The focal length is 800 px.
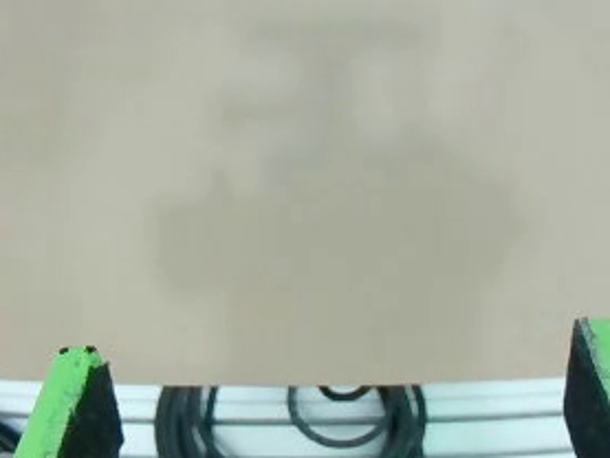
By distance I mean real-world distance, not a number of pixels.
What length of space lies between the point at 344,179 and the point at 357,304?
6.0 cm

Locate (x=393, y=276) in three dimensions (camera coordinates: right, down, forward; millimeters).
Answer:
(41, 22, 369)

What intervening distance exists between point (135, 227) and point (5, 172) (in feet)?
0.226

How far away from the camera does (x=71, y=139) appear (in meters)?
0.359

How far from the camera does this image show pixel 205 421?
54.0 cm

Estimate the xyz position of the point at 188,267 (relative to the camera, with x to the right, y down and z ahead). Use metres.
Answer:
(-0.054, 0.018, 0.371)

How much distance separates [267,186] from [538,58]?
0.136m

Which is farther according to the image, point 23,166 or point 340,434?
point 340,434

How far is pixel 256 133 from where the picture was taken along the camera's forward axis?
0.356 metres

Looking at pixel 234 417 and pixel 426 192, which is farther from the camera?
pixel 234 417

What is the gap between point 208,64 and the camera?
1.149 feet

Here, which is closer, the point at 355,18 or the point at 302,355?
the point at 355,18

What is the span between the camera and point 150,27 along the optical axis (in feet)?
1.138

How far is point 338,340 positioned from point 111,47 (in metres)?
0.172

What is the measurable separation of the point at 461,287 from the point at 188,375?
0.137 m

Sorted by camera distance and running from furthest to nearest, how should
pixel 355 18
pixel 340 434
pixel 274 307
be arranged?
pixel 340 434 → pixel 274 307 → pixel 355 18

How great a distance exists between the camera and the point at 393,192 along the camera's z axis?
36.1 cm

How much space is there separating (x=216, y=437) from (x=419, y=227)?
0.843 feet

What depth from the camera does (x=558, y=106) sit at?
1.148 feet

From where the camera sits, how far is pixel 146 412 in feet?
1.791

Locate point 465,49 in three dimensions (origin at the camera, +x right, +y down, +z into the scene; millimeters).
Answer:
(72, -80, 346)

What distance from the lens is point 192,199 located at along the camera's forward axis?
364 mm

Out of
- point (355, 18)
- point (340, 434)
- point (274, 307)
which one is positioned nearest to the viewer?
point (355, 18)
